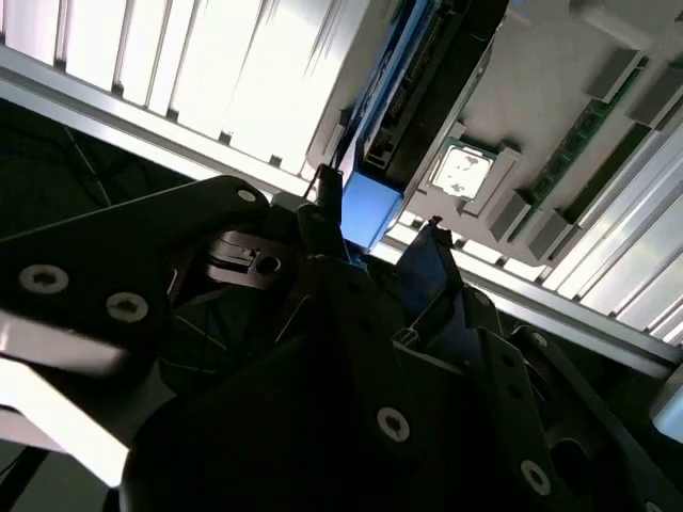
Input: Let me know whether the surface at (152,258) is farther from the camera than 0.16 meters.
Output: No.
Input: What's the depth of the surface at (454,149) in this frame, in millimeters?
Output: 284 millimeters.
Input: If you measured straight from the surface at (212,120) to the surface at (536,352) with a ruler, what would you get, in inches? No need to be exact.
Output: 10 inches.
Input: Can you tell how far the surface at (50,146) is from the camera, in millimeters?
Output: 1159 millimeters.
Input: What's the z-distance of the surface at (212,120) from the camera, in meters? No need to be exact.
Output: 0.30 meters.
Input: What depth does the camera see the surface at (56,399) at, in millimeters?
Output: 60 millimeters.
